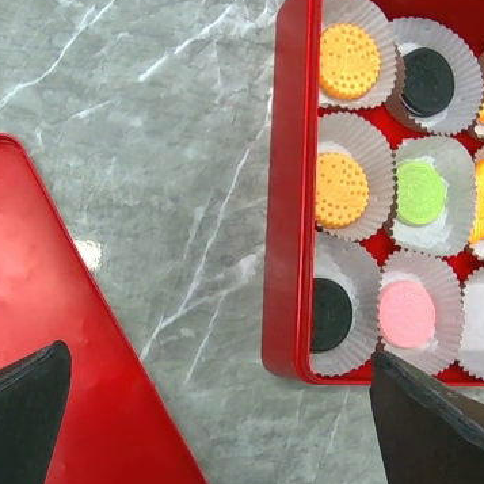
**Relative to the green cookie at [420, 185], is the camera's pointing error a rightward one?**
no

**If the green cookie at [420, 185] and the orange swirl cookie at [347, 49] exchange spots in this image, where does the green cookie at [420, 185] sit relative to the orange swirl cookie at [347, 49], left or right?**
left

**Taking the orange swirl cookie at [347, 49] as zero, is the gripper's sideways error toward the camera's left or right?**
left

